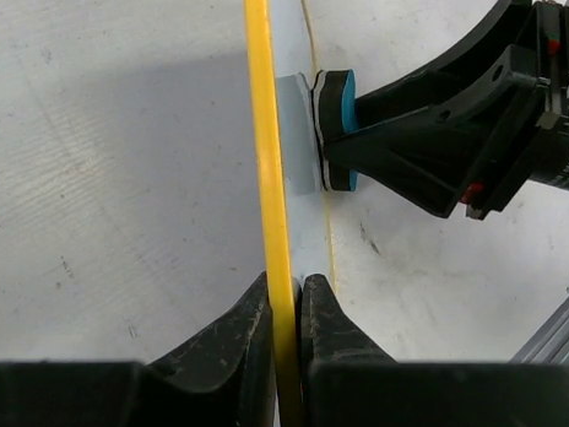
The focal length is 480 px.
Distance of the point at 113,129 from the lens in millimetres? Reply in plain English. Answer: 268 millimeters from the camera.
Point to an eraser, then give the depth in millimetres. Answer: 339,128, 262 millimeters
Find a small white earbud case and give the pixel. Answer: I can't spot any small white earbud case.
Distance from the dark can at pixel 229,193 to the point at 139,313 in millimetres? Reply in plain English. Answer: I'd need a view that shows the dark can, and this one doesn't.
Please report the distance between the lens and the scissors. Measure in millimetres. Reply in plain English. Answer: I can't find the scissors in this picture.
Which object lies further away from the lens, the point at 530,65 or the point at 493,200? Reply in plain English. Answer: The point at 493,200, by depth.
